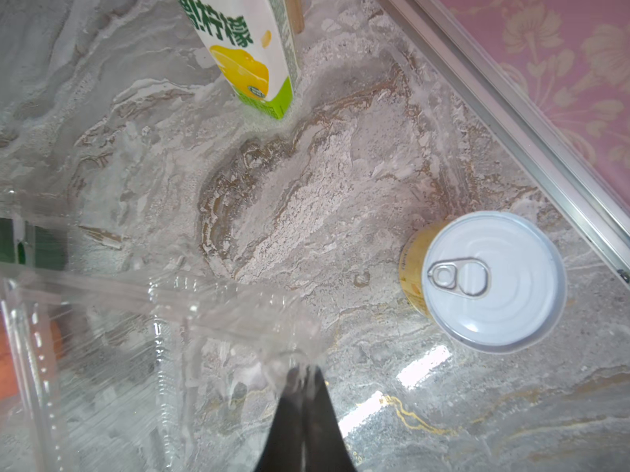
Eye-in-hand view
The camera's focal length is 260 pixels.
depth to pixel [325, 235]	22.6 centimetres
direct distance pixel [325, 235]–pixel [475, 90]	16.6 centimetres
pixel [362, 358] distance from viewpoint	22.0 centimetres
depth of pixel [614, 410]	20.7 centimetres
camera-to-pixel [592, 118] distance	22.0 centimetres
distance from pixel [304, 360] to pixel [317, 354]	1.2 centimetres
